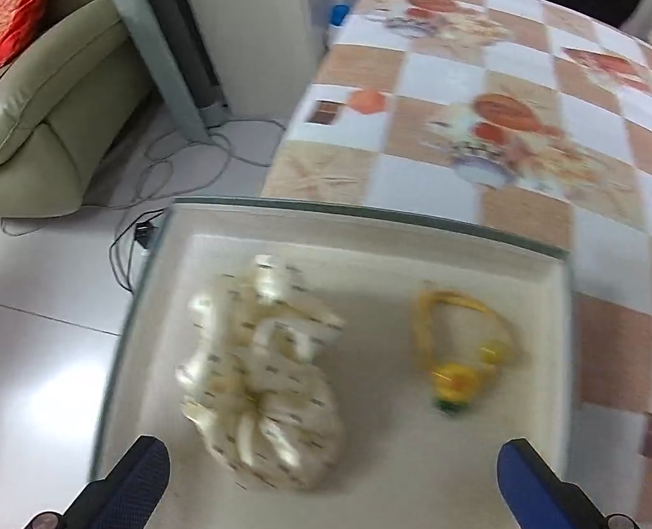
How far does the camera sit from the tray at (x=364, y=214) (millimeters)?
about 191 millimeters
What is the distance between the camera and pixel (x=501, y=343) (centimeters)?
about 18.2 centimeters
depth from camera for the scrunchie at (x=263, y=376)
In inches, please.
about 5.9 inches
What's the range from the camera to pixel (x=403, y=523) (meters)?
about 0.149 meters
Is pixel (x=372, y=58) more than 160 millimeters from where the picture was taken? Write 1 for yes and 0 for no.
1
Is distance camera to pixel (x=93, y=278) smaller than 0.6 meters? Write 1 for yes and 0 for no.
0
